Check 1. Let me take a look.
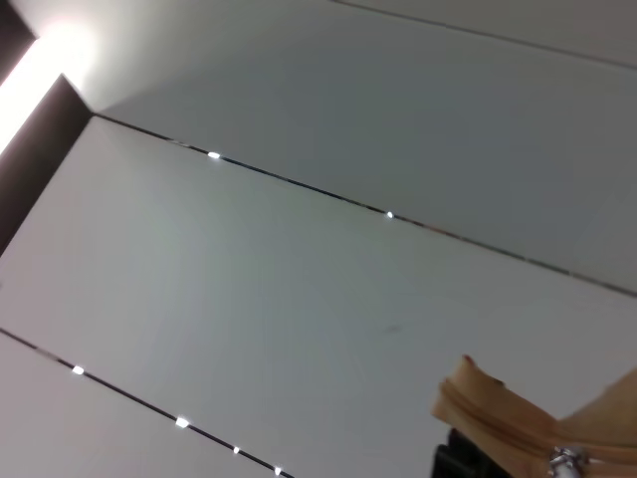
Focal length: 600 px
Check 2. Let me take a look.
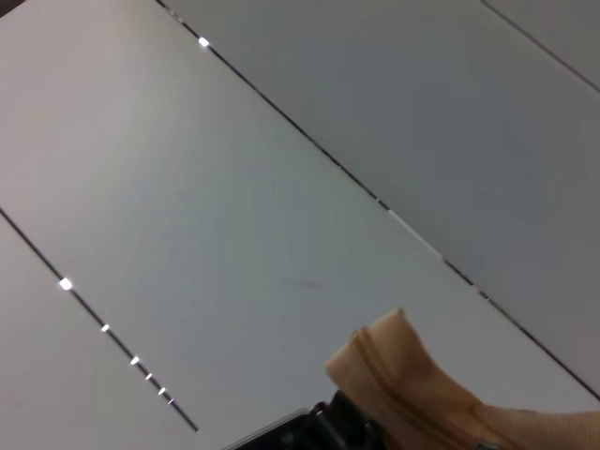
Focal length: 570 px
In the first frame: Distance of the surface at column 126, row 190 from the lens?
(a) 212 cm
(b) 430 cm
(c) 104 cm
(c)
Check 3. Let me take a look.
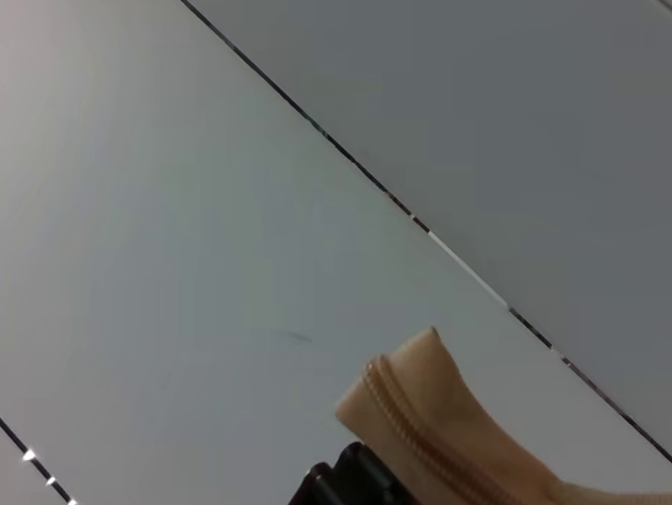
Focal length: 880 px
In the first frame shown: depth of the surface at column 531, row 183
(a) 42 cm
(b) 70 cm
(b)
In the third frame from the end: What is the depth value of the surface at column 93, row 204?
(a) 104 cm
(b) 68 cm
(a)
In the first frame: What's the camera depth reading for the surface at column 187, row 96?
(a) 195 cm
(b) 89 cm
(b)
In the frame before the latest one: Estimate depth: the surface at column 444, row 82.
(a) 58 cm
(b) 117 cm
(a)
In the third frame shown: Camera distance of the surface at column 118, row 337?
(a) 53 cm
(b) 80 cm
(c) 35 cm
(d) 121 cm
(b)
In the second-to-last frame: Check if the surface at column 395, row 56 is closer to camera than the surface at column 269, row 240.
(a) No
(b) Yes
(b)
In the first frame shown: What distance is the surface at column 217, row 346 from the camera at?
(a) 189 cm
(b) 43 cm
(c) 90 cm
(c)
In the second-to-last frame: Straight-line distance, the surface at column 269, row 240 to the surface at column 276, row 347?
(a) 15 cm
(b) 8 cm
(a)
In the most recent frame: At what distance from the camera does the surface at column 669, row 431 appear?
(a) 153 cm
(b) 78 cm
(b)
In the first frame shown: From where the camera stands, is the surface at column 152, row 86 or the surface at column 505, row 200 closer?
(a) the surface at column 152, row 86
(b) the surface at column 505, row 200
(b)
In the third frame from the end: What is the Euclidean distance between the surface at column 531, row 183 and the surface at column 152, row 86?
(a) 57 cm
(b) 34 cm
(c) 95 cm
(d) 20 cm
(a)
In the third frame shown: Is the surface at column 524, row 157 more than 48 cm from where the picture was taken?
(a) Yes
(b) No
(a)
